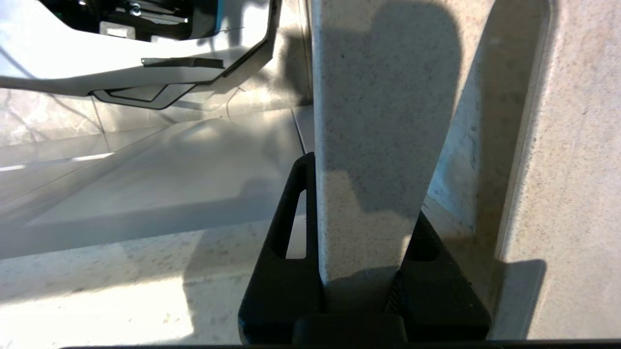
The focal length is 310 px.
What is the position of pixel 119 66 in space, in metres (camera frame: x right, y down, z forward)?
(-0.381, -0.216, 0.623)

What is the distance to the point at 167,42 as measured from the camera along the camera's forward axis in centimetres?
62.0

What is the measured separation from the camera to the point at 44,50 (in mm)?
592

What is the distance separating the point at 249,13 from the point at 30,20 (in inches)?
15.59

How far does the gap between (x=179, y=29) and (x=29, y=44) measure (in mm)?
271

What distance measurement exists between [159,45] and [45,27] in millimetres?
197

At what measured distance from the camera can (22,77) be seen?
59.6cm

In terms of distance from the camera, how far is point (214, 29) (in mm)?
618

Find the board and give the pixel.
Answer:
(378, 146)

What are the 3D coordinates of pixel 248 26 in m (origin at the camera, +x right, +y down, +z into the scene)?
(-0.126, -0.299, 0.632)

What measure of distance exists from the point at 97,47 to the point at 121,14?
0.264 ft

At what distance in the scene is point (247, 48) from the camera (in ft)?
2.11

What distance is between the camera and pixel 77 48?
60.1 centimetres

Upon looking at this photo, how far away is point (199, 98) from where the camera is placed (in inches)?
34.33

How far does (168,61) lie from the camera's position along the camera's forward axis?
2.091ft
